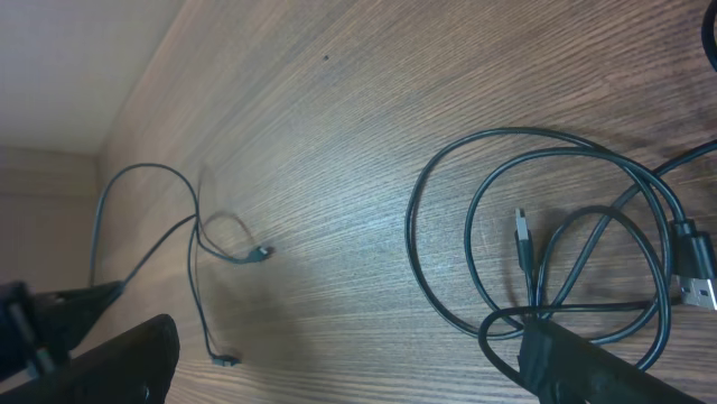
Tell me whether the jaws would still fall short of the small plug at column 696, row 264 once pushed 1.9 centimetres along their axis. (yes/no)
yes

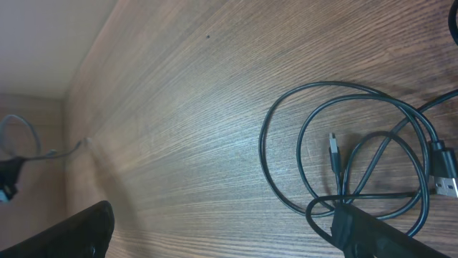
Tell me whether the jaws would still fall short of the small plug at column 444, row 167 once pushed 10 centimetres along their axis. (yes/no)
no

